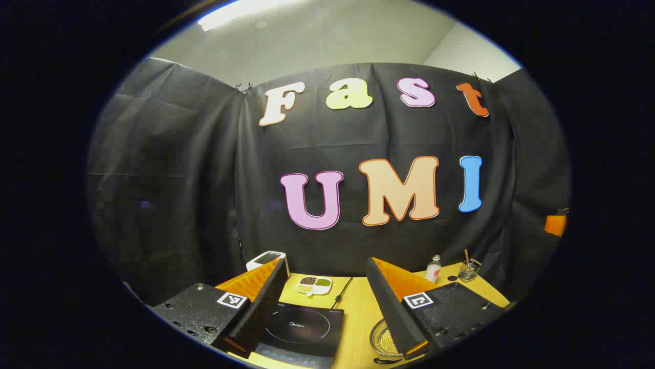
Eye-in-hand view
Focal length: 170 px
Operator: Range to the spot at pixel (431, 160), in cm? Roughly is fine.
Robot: Its depth is about 60 centimeters.
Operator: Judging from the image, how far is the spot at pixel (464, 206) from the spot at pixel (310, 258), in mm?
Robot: About 821 millimeters apart.
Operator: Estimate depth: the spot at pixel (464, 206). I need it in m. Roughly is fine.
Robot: That's 0.59 meters.
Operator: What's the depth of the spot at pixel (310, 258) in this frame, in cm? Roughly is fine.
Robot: Estimated at 74 centimeters.
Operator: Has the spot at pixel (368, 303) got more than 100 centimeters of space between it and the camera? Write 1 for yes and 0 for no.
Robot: 0
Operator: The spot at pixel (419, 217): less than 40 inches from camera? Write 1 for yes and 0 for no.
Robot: 1
